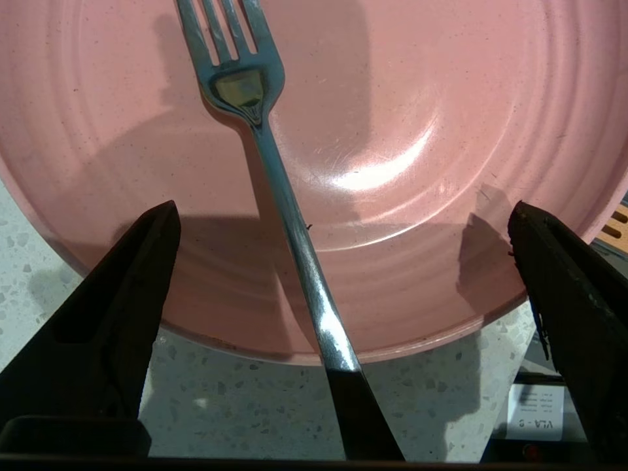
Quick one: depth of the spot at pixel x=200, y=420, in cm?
around 14.1 centimeters
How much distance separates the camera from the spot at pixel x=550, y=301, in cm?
around 8.4 centimeters
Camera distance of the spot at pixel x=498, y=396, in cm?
around 14.7 centimeters
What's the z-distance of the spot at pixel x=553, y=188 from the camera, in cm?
around 12.8 centimeters
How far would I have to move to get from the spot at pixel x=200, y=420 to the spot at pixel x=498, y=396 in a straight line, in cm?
around 10.3 centimeters
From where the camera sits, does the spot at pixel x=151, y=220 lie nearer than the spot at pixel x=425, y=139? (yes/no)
yes
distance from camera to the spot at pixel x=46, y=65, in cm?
around 12.4 centimeters
